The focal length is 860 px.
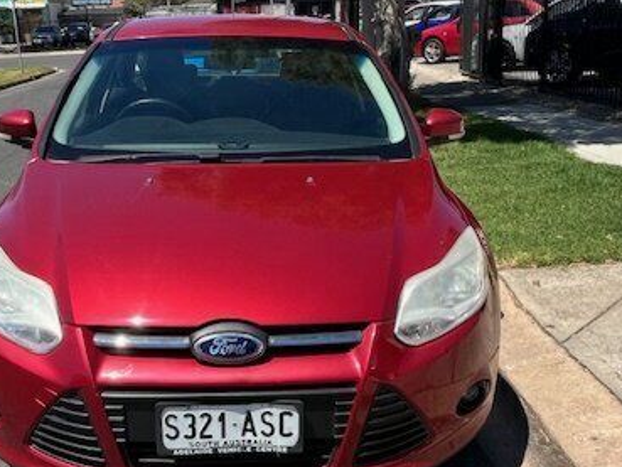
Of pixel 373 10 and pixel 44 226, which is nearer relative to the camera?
pixel 44 226

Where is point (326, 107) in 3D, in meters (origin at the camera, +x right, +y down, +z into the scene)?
(0.06, -0.56, 3.87)

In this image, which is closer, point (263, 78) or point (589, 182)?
point (263, 78)

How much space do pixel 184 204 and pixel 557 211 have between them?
13.0ft

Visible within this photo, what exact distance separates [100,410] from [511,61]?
57.5 ft

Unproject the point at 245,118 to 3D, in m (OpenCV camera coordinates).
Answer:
(-0.29, -0.50, 3.81)

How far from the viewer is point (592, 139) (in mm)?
9840

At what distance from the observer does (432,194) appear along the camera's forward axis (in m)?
3.19

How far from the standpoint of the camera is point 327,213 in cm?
294

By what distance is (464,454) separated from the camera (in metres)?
3.39

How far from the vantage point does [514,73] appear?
62.2 feet

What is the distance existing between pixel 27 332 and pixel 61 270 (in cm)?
22

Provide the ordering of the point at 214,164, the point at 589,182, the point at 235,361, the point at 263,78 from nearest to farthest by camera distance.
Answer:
the point at 235,361
the point at 214,164
the point at 263,78
the point at 589,182

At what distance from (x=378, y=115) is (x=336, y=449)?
5.84 ft

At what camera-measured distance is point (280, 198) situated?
9.99ft

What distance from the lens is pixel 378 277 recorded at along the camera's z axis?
103 inches

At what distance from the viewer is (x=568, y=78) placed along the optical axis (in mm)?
13902

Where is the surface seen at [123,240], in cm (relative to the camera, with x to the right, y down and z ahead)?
(-60, 2, 274)

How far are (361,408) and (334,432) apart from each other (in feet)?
0.34

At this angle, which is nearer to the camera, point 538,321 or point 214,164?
point 214,164

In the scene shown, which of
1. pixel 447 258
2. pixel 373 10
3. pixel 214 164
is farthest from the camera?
pixel 373 10

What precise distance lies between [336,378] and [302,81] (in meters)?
1.95

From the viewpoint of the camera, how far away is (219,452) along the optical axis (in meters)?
2.43
